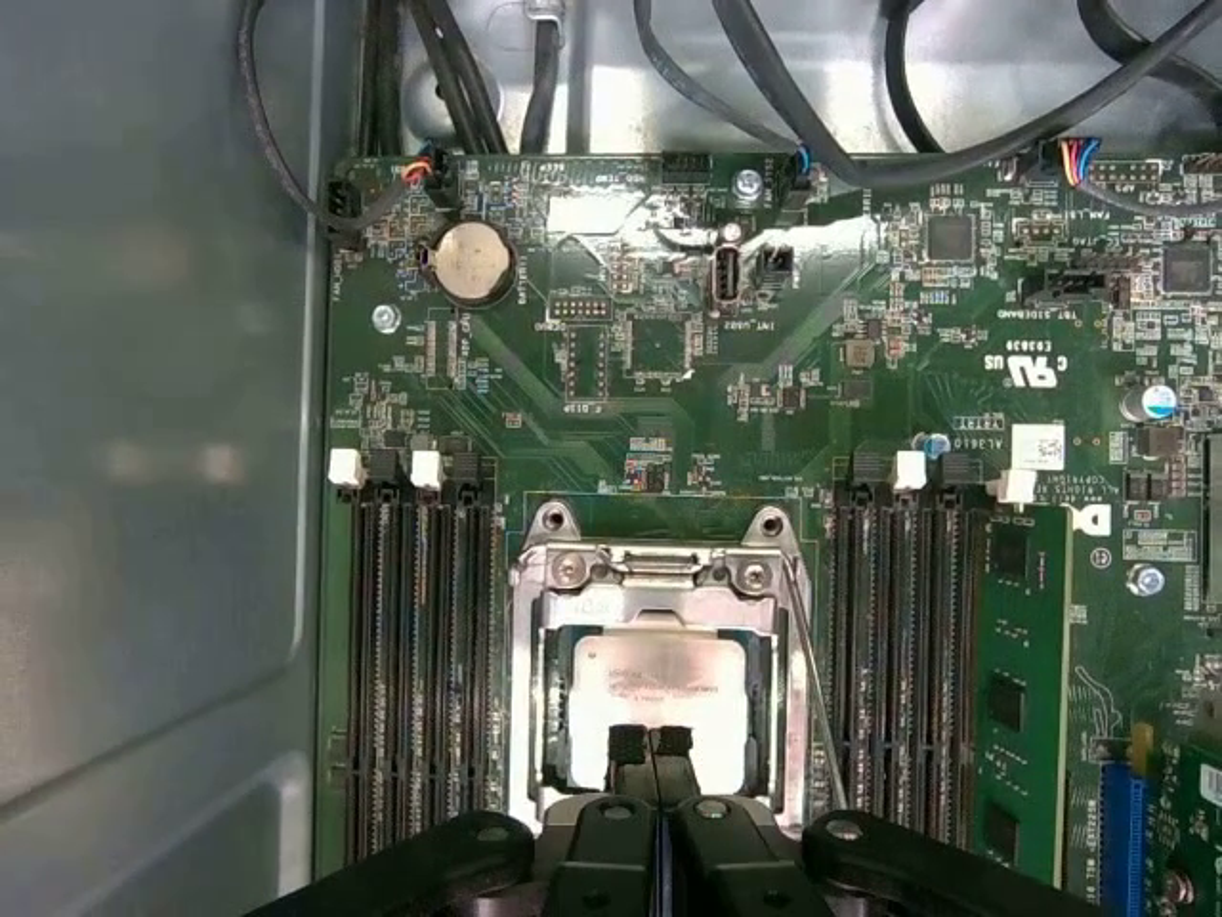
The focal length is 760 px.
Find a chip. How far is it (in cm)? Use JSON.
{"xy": [951, 234], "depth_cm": 19.2}
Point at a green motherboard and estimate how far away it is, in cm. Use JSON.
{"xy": [961, 381], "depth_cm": 19.1}
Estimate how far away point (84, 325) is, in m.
0.121
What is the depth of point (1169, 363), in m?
0.188
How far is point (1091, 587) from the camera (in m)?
0.188
